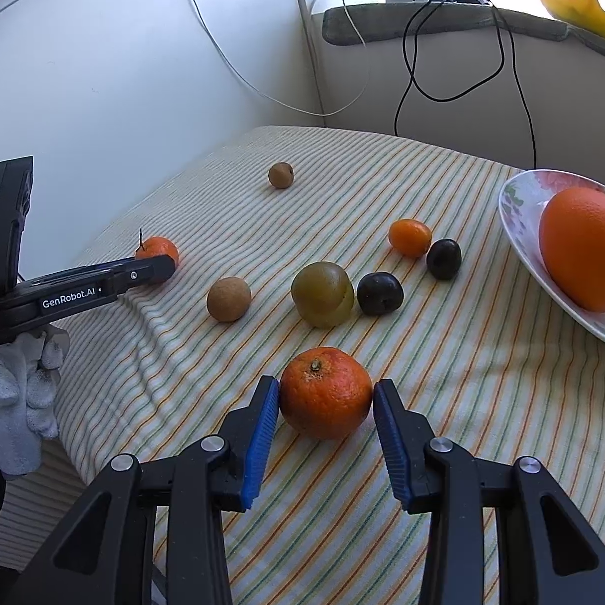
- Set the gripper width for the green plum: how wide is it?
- 0.031 m
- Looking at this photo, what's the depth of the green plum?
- 0.150 m
